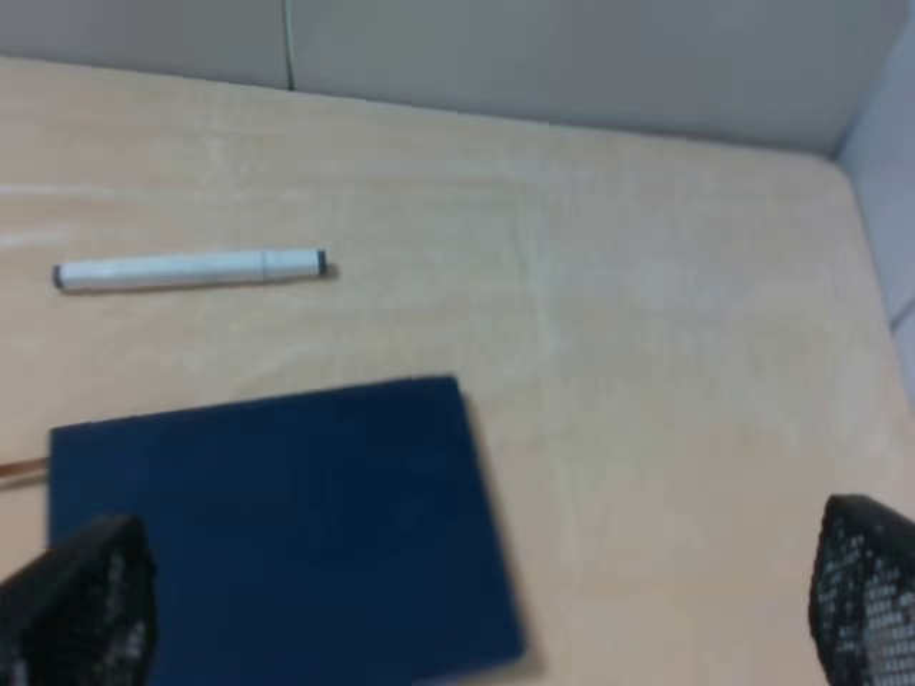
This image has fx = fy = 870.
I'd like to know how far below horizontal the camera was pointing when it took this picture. approx. 57°
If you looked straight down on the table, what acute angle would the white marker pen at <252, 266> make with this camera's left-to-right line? approx. 11°
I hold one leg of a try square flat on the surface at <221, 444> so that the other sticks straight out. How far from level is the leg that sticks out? approx. 88°
